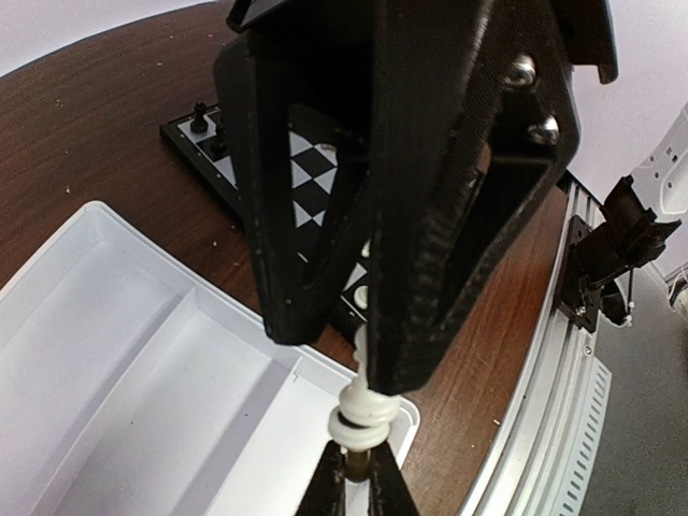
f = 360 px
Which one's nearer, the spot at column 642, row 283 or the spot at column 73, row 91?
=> the spot at column 73, row 91
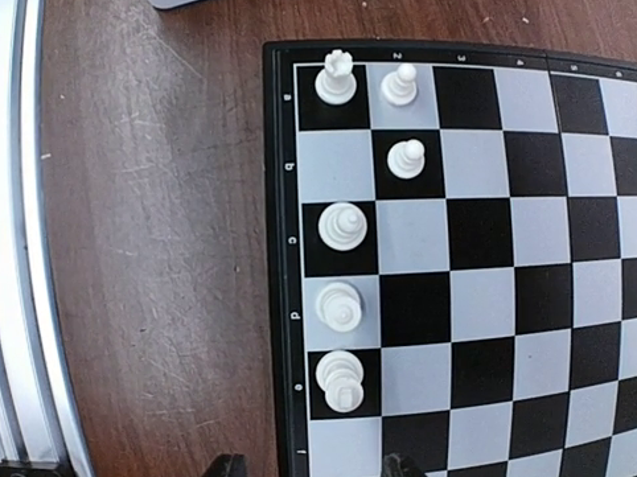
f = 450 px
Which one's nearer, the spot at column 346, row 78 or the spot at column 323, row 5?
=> the spot at column 346, row 78
